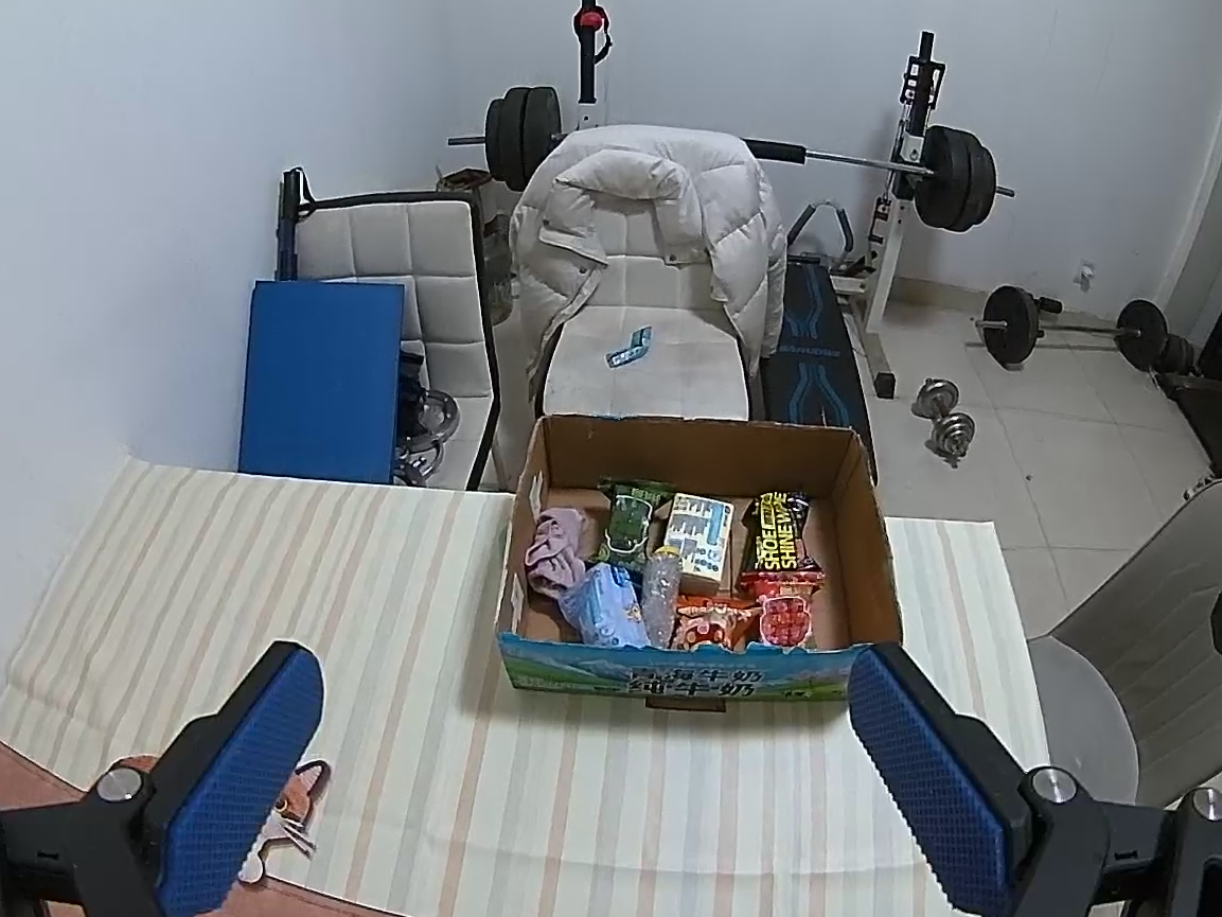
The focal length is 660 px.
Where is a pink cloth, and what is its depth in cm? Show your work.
Position in the image: (558, 550)
Endpoints: (554, 599), (556, 508)
Size in pixels = sqrt((556 - 554)^2 + (599 - 508)^2) = 91 px
Physical size ≈ 8.9 cm
Depth = focal length * physical size / size in pixels = 660 * 8.9 / 91 = 64.5 cm
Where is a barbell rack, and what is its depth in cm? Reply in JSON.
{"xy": [919, 181], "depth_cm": 160.4}
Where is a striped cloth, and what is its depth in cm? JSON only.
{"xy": [368, 637], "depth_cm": 59.7}
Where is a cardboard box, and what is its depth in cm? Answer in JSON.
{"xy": [867, 542], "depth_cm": 56.4}
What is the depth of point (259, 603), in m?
0.621
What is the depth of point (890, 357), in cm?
199.7
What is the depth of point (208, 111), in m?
0.831
